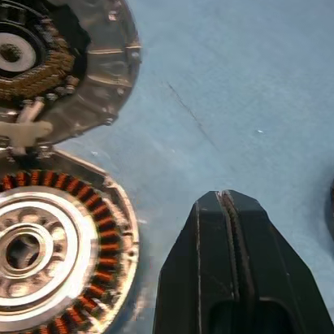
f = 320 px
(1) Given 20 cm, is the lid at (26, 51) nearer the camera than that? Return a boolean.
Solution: true
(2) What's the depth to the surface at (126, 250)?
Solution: 15.6 cm
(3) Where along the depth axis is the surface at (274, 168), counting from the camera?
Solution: 20.1 cm
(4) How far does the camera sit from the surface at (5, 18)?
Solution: 10.5 cm
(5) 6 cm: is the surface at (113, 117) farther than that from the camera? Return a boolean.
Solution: true
